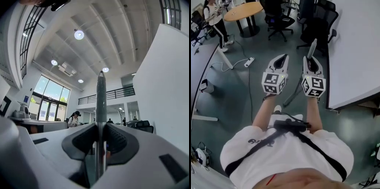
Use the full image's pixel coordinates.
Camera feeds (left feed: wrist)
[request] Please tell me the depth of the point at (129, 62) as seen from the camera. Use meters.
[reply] 4.550 meters
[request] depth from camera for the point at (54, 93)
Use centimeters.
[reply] 523.9 centimeters
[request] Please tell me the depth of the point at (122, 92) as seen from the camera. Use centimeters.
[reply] 421.5 centimeters
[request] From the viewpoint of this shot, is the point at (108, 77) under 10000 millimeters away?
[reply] Yes
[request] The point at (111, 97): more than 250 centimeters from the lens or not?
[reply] Yes
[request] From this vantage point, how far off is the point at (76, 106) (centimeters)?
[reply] 665.5 centimeters
